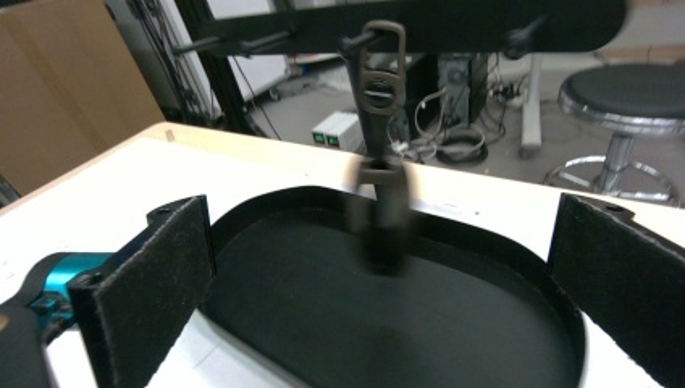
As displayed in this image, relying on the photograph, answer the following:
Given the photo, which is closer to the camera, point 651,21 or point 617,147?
point 617,147

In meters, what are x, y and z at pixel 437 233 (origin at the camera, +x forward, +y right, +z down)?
(0.291, 0.079, 0.033)

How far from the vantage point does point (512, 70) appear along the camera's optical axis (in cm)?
211.6

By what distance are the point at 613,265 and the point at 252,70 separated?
7.884 ft

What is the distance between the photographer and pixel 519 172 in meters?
1.436

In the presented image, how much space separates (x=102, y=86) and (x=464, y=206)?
1870mm

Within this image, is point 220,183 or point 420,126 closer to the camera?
point 220,183

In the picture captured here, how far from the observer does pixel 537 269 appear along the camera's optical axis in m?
0.242

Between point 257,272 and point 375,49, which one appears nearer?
point 375,49

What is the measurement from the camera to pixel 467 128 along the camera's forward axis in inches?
67.64

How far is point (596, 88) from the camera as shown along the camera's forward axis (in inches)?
34.55

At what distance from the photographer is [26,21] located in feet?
4.552

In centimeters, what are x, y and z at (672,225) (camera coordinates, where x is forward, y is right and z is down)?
(29.1, 27.6, 2.7)

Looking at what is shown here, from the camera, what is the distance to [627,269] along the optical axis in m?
0.068

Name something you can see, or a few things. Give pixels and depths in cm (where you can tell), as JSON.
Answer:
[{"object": "dark utensil", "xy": [382, 162]}, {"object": "black rack bar", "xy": [485, 25], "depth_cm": 14.8}]

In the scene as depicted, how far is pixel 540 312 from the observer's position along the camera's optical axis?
0.235 meters

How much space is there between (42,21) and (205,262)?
191.8cm

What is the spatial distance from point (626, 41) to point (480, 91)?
1.966 ft
